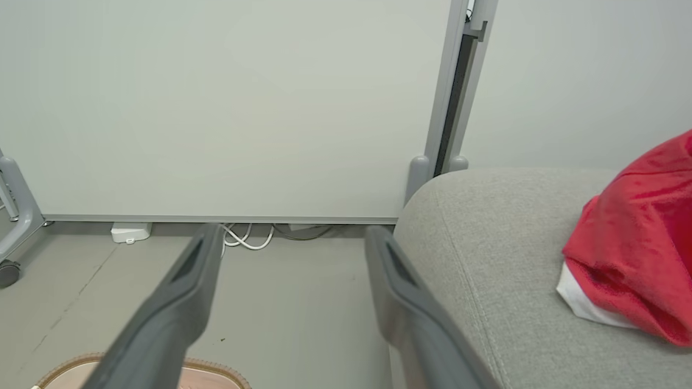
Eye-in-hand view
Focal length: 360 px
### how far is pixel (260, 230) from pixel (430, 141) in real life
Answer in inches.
19 in.

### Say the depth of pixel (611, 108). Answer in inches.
30 in.

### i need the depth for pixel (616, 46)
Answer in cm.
70 cm.

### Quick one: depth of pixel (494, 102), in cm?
75 cm.

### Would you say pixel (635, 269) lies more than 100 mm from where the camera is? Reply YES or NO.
YES.

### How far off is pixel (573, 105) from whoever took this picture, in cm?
76 cm.

